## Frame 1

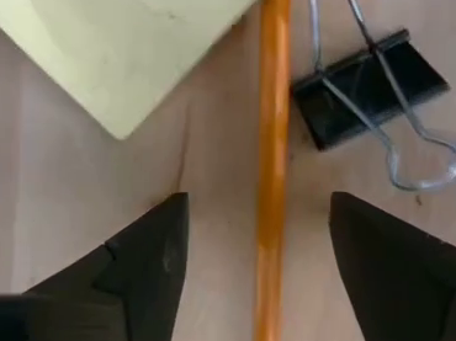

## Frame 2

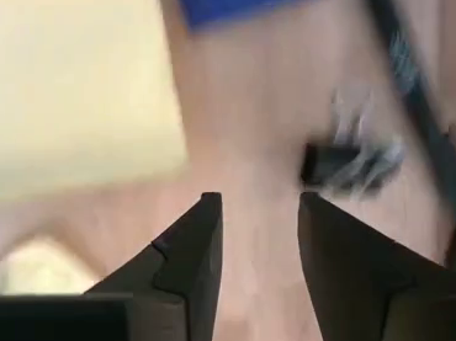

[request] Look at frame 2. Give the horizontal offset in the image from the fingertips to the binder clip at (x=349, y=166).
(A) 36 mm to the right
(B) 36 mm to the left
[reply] (A) 36 mm to the right
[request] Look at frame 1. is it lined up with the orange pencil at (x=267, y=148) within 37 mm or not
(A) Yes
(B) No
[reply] (A) Yes
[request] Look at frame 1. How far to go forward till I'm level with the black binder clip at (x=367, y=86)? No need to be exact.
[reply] 6 mm.
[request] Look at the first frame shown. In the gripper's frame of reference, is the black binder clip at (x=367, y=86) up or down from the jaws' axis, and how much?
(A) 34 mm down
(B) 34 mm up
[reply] (B) 34 mm up
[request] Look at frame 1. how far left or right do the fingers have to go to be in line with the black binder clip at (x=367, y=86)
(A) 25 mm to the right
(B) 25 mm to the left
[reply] (A) 25 mm to the right
